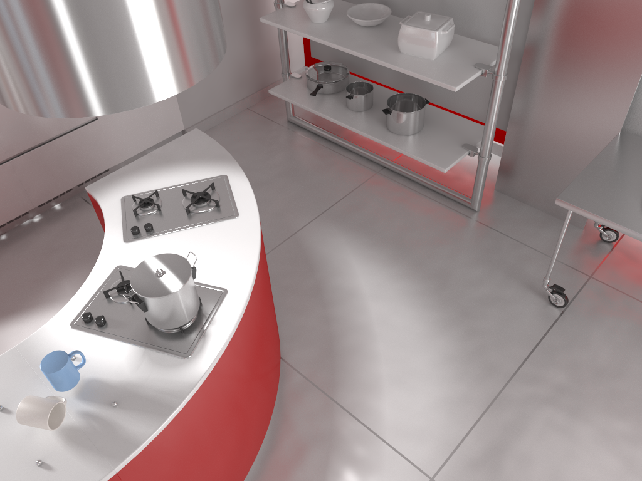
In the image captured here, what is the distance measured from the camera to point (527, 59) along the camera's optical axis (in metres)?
3.00

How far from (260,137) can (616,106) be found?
2417 millimetres

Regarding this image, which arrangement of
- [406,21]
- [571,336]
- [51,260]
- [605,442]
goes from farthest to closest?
[51,260] > [406,21] > [571,336] > [605,442]

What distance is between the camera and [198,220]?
7.24 feet

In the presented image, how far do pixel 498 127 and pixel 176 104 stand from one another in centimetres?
224

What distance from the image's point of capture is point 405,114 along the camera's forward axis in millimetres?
3317

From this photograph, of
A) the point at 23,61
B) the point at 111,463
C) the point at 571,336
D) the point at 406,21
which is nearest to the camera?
the point at 23,61

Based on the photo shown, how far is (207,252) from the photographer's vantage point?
2081 millimetres

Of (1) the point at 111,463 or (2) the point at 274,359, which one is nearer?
(1) the point at 111,463

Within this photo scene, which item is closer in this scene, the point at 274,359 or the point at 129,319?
the point at 129,319

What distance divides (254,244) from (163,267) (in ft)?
1.43

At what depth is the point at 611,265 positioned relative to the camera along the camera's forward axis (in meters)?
3.11

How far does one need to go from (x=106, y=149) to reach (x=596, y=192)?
301 cm

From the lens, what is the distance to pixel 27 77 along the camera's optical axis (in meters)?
1.26

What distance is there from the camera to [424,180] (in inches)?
144

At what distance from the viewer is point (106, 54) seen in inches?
48.8

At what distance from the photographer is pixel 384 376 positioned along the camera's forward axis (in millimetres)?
2671

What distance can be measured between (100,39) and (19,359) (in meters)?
1.10

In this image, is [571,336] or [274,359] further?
[571,336]

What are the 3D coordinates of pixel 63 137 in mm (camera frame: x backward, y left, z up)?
(-3517, 1628, 652)

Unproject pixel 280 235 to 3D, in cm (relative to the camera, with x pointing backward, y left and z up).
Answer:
(-343, 25, 3)

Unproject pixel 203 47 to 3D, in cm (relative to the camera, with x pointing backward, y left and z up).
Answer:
(-140, 30, 49)

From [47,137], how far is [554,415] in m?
3.23
